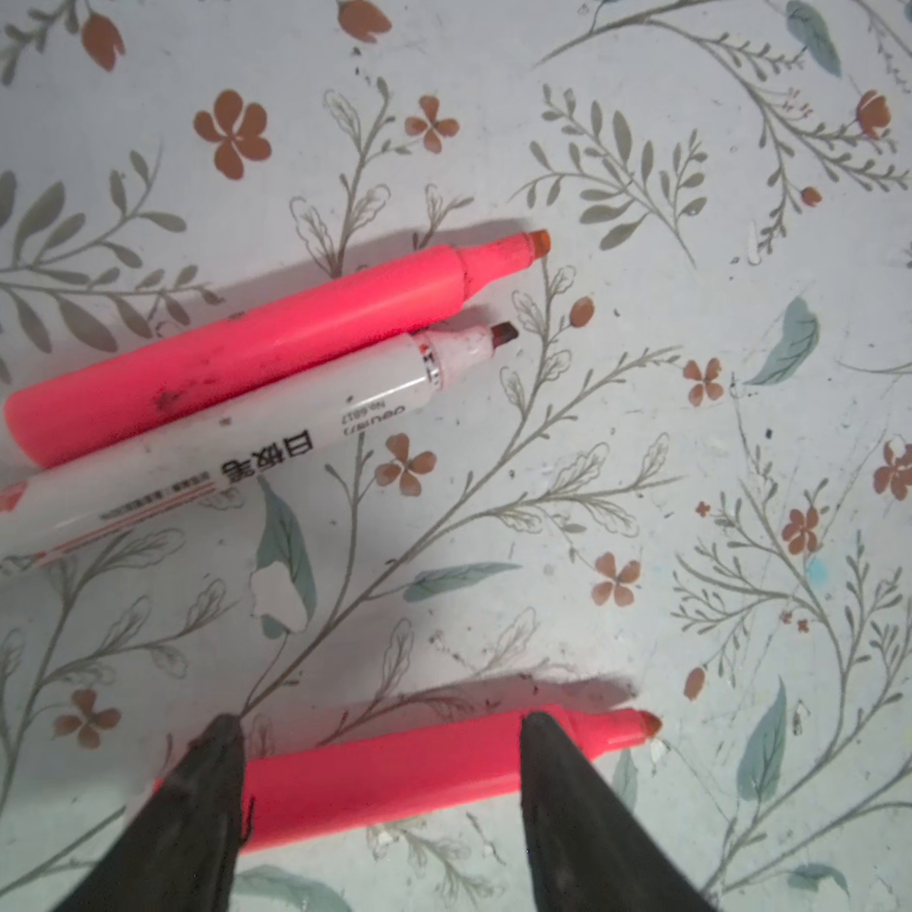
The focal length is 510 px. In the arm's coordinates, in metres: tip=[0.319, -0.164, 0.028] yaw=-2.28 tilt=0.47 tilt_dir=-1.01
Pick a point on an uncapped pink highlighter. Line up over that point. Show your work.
Uncapped pink highlighter: pixel (380, 785)
Going straight down, the gripper lands at: (366, 676)
Error right in the image: about 0.002 m
Error up in the image: about -0.016 m
Image right, in the arm's axes = (cos(yaw), sin(yaw)) = (cos(-2.28), sin(-2.28)) = (-0.651, -0.759)
Image up, in the arm's axes = (-sin(yaw), cos(yaw)) = (0.759, -0.651)
Move = error right * image right + error up * image up = 0.002 * (-0.651, -0.759) + (-0.016) * (0.759, -0.651) = (-0.013, 0.009) m
New position = tip + move = (0.319, -0.164) + (-0.013, 0.009) = (0.306, -0.155) m
Length of the move = sqrt((-0.013)^2 + 0.009^2) = 0.016 m
Lined up to begin with (within 0.02 m)? 0.016 < 0.02, so yes
